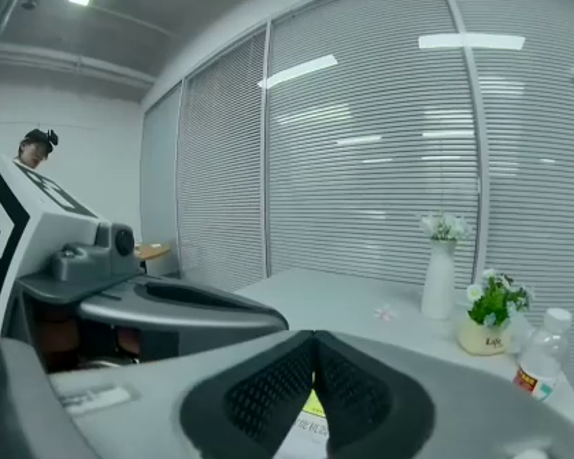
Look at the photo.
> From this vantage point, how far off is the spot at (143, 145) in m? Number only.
2.41
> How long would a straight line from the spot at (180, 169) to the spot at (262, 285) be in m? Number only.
1.51
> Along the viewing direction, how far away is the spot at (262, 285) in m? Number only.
0.89
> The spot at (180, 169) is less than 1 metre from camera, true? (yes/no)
no
